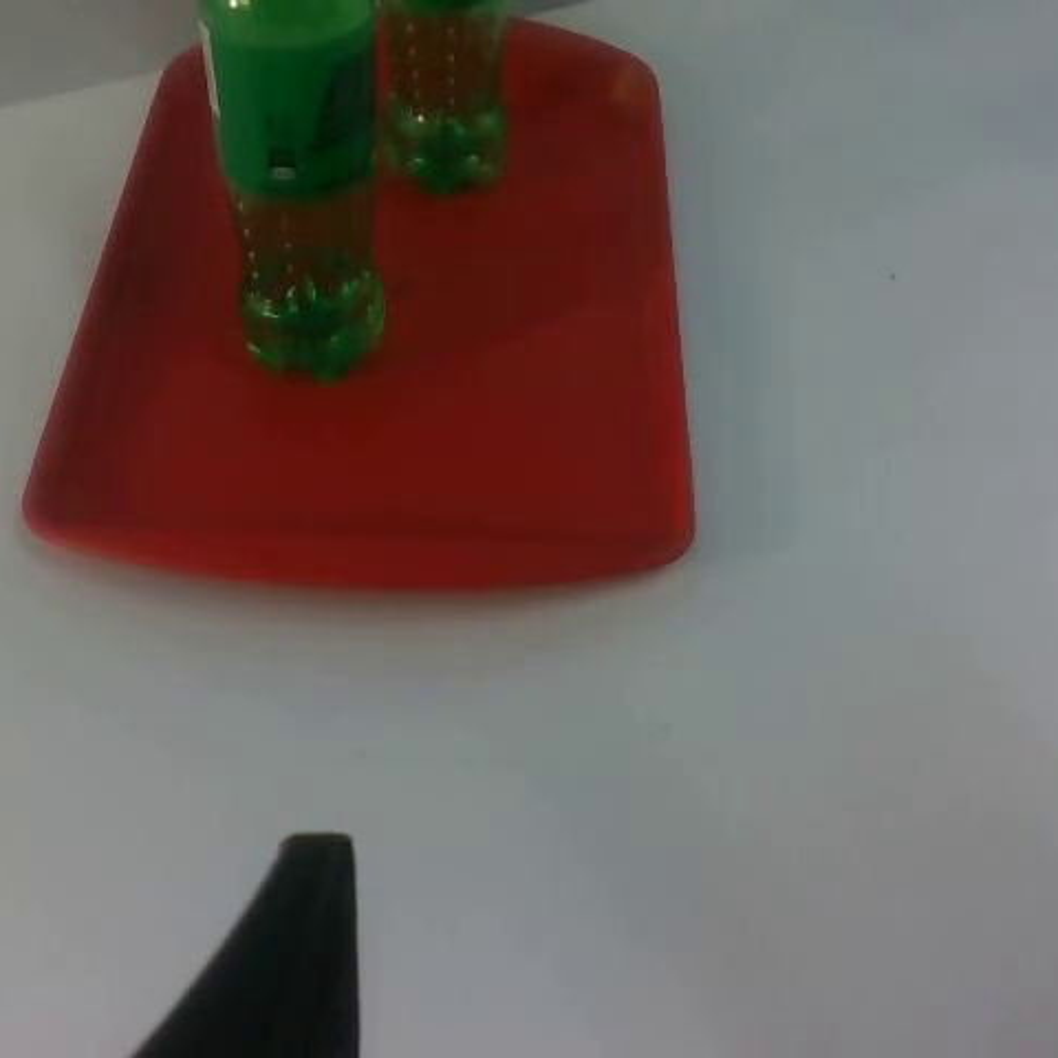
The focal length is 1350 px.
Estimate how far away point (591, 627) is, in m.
0.491
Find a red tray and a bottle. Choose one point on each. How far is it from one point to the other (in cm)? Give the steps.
Red tray: at (503, 450), depth ~ 54.5 cm
Bottle: at (287, 60), depth ~ 45.4 cm
Offset in the image plane ~ 14.7 cm
Depth offset = 54.5 - 45.4 = 9.1 cm
Total distance = sqrt(offset in the image plane**2 + depth offset**2) = sqrt(14.7**2 + 9.1**2) = 17.3 cm
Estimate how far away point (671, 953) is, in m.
0.411
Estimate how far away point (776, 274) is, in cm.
61.8
